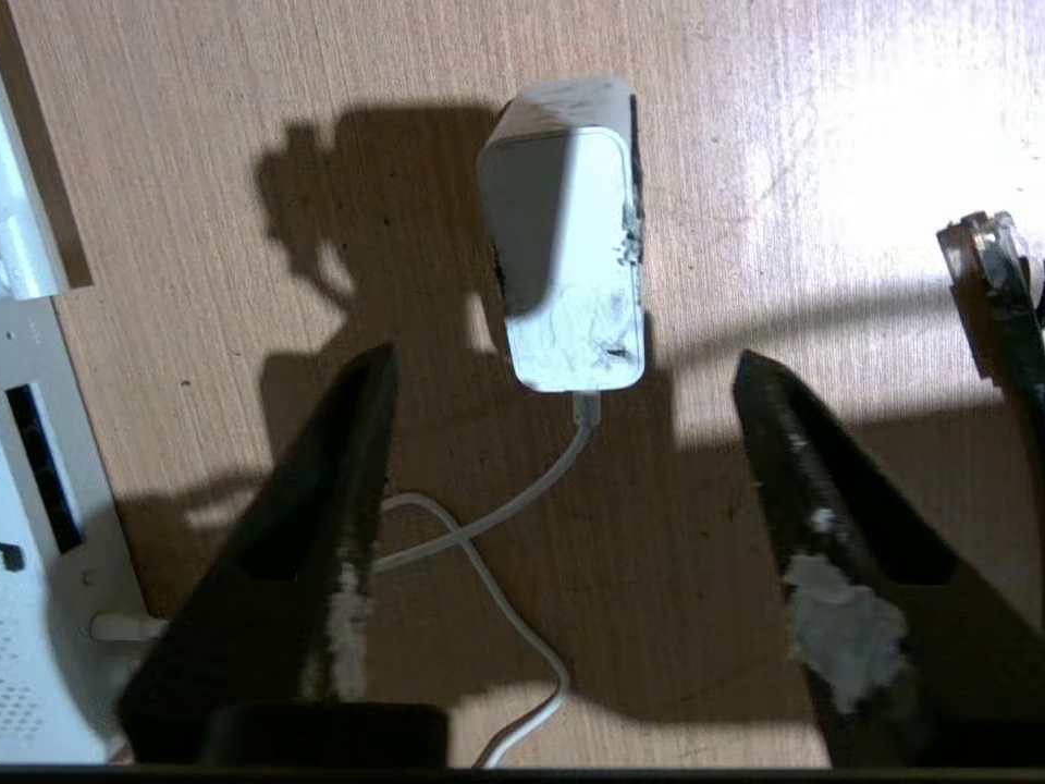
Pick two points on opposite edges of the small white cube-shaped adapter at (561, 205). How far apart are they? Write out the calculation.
Real size ≈ 7.1 cm
Edges: (552, 83), (575, 391)
Apparent size = √((575 − 552)² + (391 − 83)²) = 309 px
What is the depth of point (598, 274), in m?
0.15
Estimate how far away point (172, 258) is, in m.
0.23
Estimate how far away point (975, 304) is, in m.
0.19
